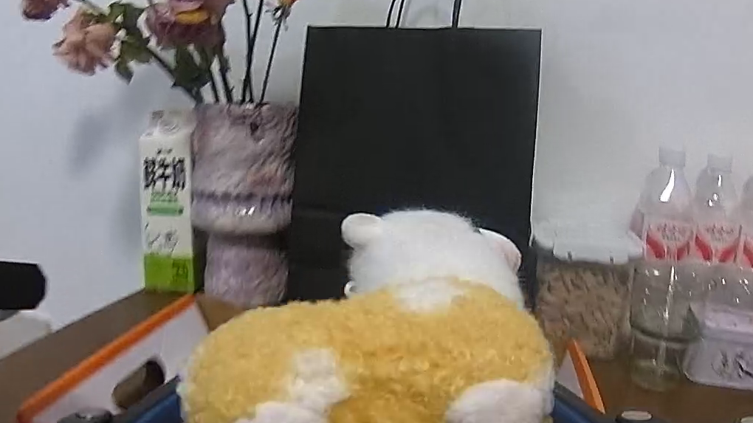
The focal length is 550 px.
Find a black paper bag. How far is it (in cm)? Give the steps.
Location: (416, 134)
Edge pixels: (294, 160), (533, 167)
Apparent span = sqrt((533 - 294)^2 + (167 - 160)^2) = 239 px
Real span: about 25.0 cm
Depth = focal length * real span / apparent span = 550 * 25.0 / 239 = 57.5 cm
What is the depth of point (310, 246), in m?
0.600
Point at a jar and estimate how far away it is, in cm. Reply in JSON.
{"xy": [586, 297], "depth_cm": 52.4}
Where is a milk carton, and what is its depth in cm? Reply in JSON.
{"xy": [169, 223], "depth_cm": 67.2}
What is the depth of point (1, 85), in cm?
86.0
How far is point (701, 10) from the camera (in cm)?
50.8
